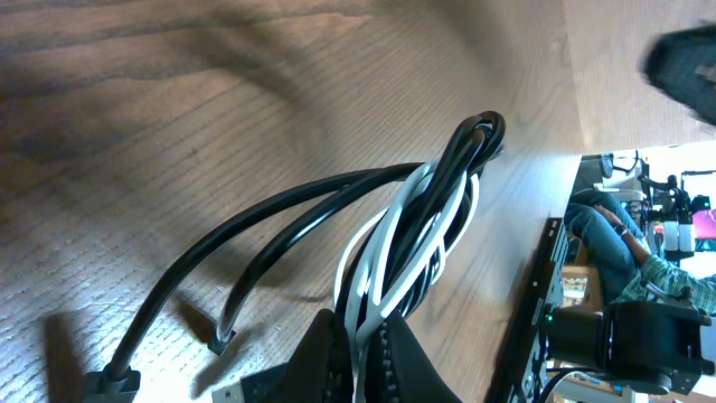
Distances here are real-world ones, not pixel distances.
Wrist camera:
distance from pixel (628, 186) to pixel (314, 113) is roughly 253.4 centimetres
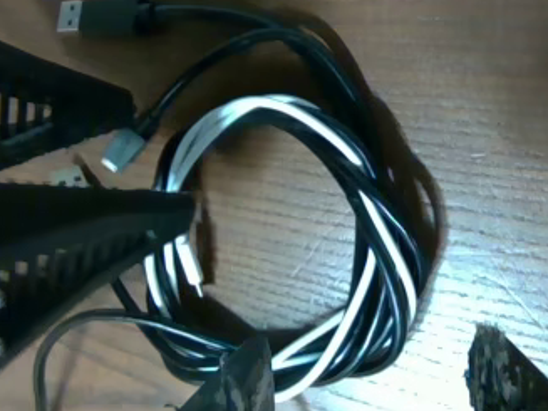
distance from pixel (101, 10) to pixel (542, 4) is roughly 15.8 centimetres
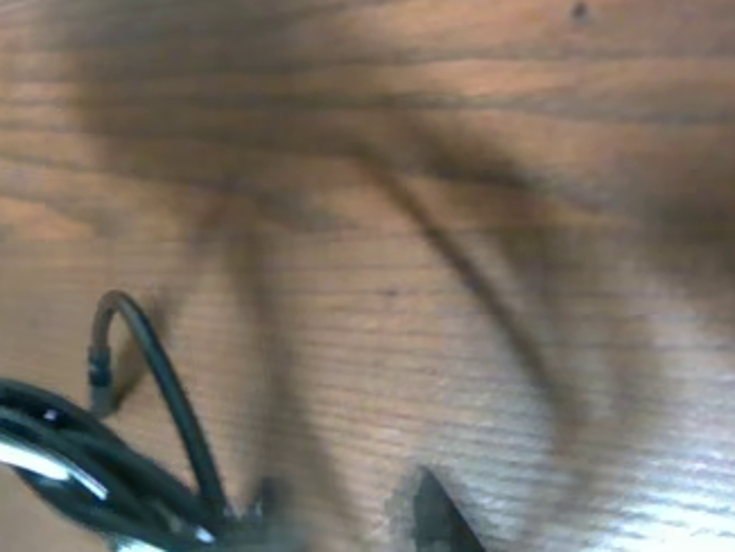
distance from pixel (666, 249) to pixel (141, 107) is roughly 17.8 centimetres
